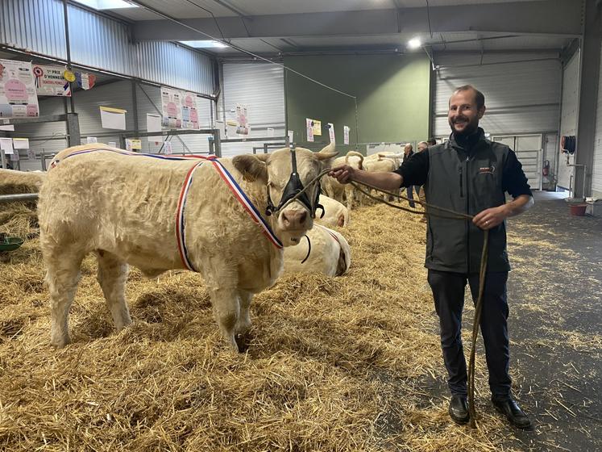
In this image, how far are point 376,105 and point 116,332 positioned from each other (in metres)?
16.7

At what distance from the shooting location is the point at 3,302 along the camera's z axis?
13.2ft

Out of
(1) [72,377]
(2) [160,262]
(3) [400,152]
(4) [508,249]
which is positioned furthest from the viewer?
(3) [400,152]

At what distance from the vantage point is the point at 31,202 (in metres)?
6.45

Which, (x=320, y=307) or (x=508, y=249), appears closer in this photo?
(x=320, y=307)

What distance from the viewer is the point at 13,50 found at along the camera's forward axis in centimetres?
1025

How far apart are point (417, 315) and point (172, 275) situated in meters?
2.60

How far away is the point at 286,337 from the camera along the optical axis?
10.1 feet

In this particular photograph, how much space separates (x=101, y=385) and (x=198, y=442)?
2.42 ft

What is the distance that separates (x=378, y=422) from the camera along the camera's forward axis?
2.40 meters

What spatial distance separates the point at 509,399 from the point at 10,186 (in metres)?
5.93

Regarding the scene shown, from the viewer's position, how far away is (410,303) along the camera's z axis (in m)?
4.33

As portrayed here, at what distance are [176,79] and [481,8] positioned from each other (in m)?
10.7

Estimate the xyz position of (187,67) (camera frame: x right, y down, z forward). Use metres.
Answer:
(-4.43, -6.17, 17.14)

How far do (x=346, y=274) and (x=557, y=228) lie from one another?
5526 mm

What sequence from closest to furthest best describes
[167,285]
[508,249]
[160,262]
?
[160,262] → [167,285] → [508,249]

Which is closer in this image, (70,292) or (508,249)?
(70,292)

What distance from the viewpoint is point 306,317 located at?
3.73m

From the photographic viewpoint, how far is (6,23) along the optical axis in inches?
399

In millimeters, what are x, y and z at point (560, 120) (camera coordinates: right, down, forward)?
(10541, -4272, 17859)

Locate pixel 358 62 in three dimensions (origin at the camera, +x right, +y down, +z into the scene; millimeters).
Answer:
(2343, -6682, 18000)

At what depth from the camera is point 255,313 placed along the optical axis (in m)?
3.70

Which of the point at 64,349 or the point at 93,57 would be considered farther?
the point at 93,57
